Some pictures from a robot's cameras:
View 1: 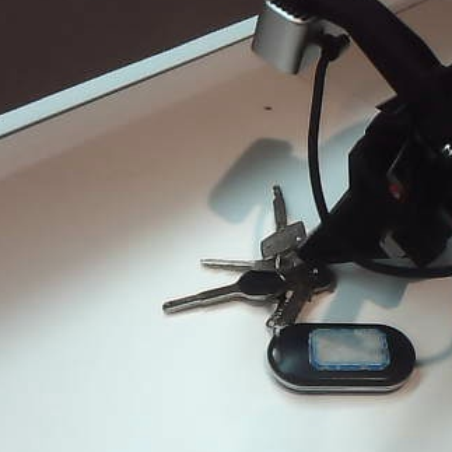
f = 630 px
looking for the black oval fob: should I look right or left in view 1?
right

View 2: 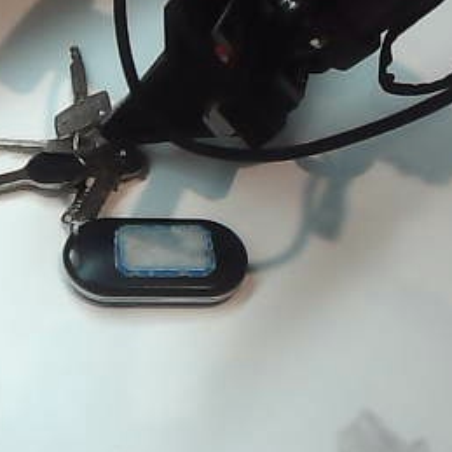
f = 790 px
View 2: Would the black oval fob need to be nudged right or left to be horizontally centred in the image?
right

